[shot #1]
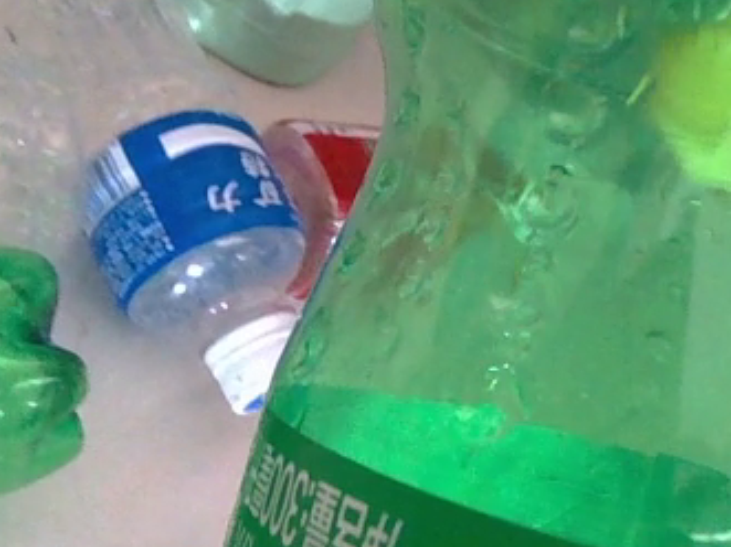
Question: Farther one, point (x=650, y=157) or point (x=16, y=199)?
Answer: point (x=16, y=199)

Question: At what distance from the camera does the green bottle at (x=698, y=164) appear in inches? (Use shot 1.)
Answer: about 2.5 inches

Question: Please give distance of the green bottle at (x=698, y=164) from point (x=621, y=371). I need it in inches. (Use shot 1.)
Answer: about 0.7 inches

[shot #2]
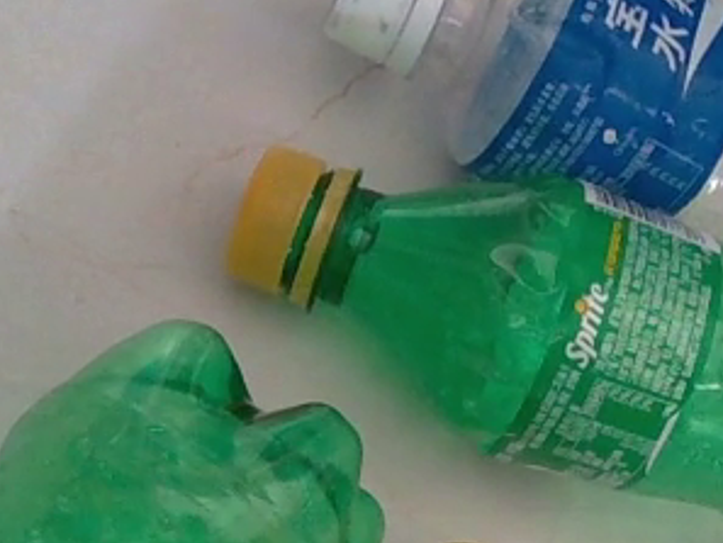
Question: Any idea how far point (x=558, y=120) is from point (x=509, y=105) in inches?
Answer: about 0.4 inches

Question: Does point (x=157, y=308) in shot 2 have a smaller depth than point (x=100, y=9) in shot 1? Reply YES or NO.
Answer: YES

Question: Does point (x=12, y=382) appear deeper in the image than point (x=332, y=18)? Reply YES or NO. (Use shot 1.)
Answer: NO

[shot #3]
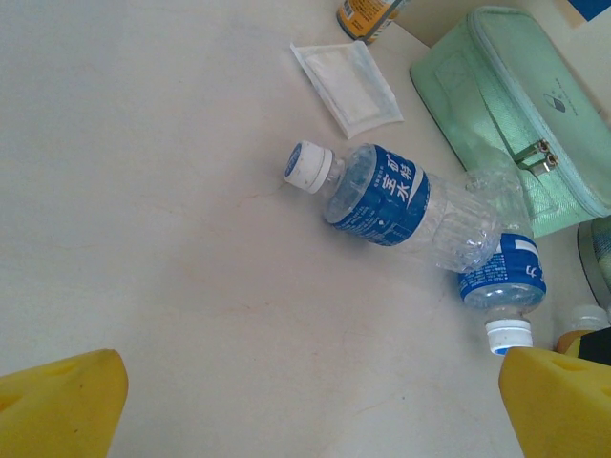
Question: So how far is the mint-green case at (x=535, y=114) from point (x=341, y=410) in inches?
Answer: about 12.6 inches

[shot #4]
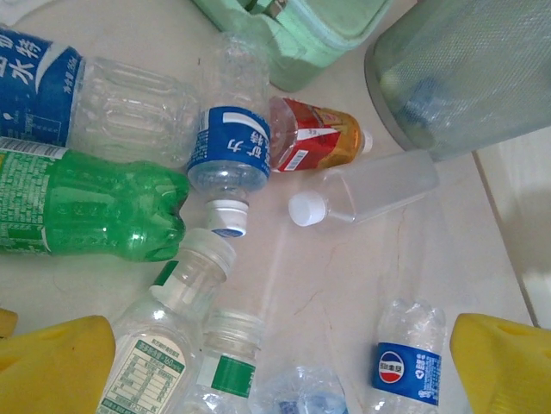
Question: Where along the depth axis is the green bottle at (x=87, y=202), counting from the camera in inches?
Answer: about 6.7 inches

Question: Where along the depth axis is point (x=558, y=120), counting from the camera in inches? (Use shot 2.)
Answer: about 8.0 inches

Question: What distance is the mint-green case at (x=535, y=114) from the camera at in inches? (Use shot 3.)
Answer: about 13.9 inches

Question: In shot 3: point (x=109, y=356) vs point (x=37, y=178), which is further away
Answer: point (x=37, y=178)

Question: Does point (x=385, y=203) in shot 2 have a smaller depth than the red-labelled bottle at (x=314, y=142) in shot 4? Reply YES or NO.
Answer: YES

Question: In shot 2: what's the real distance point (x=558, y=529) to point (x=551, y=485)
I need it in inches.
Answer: about 0.4 inches

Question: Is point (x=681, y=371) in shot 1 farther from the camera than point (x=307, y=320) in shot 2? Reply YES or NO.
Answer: NO

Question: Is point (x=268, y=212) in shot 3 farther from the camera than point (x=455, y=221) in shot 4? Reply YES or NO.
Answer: NO

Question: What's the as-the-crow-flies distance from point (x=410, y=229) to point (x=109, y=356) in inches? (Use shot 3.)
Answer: about 7.9 inches

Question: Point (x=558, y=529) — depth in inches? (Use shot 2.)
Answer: about 8.8 inches

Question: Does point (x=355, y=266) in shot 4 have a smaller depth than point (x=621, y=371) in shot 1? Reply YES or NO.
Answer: NO

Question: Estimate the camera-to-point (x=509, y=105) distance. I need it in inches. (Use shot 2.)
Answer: about 8.1 inches

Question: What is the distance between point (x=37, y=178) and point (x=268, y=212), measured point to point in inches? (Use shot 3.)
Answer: about 5.0 inches

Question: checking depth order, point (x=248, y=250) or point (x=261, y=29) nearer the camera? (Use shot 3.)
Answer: point (x=248, y=250)

